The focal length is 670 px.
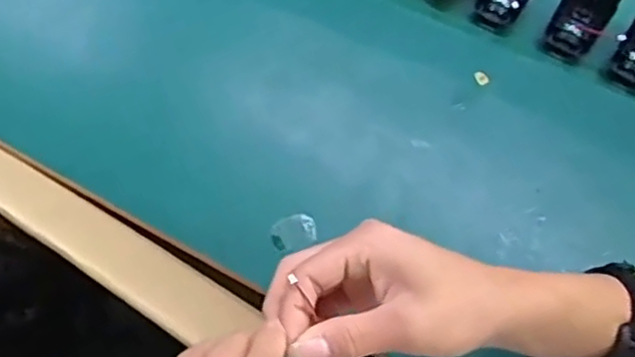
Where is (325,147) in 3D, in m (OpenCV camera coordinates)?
(0.007, -0.030, 0.637)

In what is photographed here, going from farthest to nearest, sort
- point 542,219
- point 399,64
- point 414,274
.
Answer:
1. point 399,64
2. point 542,219
3. point 414,274

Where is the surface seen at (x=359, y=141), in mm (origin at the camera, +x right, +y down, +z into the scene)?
(38, -35, 621)

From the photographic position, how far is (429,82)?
0.62m

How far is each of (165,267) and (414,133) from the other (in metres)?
0.25

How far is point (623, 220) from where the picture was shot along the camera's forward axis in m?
0.58

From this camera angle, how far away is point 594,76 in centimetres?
62.1

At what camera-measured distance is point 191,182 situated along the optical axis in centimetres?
67.7

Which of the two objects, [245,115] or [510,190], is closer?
[510,190]

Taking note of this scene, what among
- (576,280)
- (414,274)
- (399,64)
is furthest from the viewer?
(399,64)

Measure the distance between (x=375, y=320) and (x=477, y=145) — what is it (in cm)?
29.0

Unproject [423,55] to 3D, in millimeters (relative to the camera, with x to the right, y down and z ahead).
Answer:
(99, -117, 630)

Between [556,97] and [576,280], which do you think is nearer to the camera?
[576,280]

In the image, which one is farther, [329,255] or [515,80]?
[515,80]

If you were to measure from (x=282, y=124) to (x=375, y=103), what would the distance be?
3.73 inches

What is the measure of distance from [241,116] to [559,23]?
0.32 m

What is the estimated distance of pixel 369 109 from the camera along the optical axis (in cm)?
61.7

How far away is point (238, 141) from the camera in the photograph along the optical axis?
2.188ft

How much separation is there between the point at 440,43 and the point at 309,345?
1.221 feet

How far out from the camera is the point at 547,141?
596 mm

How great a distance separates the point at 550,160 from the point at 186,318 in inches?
13.08

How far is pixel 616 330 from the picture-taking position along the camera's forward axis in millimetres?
400

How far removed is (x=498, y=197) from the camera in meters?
0.59
